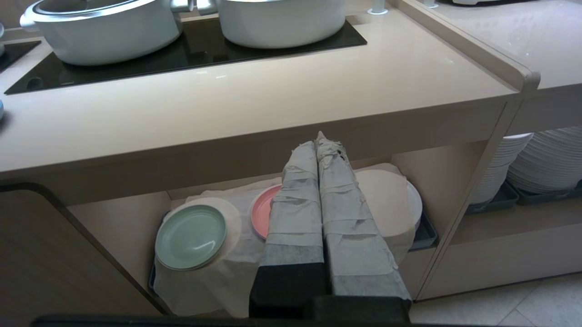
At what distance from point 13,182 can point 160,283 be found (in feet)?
1.363

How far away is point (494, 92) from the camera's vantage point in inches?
18.38

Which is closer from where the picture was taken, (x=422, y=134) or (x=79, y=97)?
(x=422, y=134)

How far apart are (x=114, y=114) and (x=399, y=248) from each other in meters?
0.722

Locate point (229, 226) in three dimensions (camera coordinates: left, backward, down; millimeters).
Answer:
(171, -797, 170)

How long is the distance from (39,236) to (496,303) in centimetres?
136.2

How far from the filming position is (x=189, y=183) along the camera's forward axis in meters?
0.492

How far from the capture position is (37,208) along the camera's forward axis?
47.0cm

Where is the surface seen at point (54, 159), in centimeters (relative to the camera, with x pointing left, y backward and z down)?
(35.4, -43.0, -0.8)

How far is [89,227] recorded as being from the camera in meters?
0.545

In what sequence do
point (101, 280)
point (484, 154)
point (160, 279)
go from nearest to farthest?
point (484, 154)
point (101, 280)
point (160, 279)

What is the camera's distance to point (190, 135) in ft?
1.460

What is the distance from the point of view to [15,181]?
43.6cm

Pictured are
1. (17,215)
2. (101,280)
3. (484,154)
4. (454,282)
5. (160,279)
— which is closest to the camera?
(17,215)

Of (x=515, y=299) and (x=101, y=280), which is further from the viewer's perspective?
(x=515, y=299)

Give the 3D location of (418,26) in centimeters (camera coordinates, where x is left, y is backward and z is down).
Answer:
(-30.5, -70.1, -33.4)

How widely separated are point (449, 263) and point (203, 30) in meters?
0.977

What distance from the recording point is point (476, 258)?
875 mm

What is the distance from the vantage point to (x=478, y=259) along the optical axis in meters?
0.882

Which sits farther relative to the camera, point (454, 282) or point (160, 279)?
point (454, 282)

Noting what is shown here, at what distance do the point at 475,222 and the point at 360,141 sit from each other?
0.596 m

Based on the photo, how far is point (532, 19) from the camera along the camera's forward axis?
68.8cm

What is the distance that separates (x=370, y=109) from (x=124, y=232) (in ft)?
1.981
